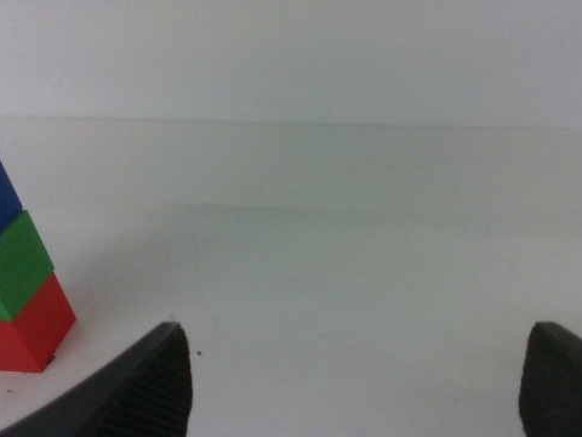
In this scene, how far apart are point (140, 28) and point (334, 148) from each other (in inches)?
10.44

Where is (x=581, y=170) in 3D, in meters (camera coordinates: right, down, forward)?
(0.292, -0.048, 0.536)

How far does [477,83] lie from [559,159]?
12.1 cm

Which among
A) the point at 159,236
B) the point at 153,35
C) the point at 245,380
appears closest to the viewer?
the point at 245,380

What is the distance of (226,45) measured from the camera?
2.088 feet

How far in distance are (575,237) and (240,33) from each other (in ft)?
1.342

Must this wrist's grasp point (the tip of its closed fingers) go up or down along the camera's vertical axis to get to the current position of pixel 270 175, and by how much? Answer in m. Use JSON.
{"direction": "up", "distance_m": 0.076}

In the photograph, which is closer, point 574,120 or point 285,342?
point 285,342

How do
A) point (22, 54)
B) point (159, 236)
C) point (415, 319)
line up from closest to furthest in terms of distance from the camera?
point (415, 319), point (159, 236), point (22, 54)

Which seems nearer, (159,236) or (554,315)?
(554,315)

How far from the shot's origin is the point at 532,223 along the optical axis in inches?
18.63

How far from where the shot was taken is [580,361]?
0.093 m

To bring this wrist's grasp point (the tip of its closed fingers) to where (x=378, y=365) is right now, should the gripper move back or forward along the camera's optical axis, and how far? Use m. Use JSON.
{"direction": "forward", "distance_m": 0.246}

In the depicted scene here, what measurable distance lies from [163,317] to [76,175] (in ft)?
0.788

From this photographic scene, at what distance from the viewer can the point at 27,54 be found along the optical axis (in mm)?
696

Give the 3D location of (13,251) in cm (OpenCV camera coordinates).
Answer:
(-16.7, 2.0, 34.6)

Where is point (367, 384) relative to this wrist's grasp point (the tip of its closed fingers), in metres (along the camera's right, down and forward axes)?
(0.035, 0.076, 0.236)

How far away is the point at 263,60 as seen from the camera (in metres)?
0.636

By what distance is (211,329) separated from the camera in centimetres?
39.8

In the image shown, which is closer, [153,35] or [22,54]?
[153,35]

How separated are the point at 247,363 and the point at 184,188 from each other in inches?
9.39

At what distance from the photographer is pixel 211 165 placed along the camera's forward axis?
23.26 inches

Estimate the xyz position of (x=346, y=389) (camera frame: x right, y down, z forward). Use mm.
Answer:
(36, 110, 353)

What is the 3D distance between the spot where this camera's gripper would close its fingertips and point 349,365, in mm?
258

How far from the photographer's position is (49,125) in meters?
0.671

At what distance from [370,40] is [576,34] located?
20.9 centimetres

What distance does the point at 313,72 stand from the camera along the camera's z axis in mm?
632
